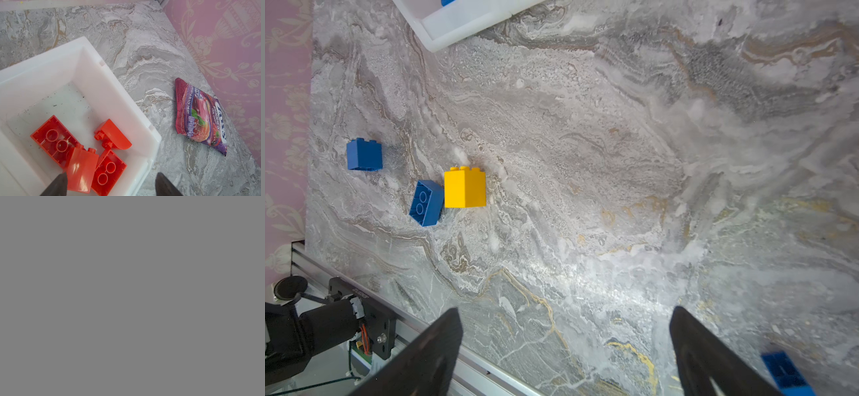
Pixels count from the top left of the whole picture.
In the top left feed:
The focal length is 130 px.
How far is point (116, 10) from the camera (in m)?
0.31
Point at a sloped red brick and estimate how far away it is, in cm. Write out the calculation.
Position in the image: (81, 170)
Edges: (65, 164), (94, 172)
Size in the image = sqrt((94 - 65)^2 + (172 - 164)^2) = 30 px
Real size ≈ 3.3 cm
Distance = focal length * real size / size in the image = 130 * 3.3 / 30 = 14.3 cm
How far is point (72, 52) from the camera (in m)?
0.14
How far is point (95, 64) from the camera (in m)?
0.14
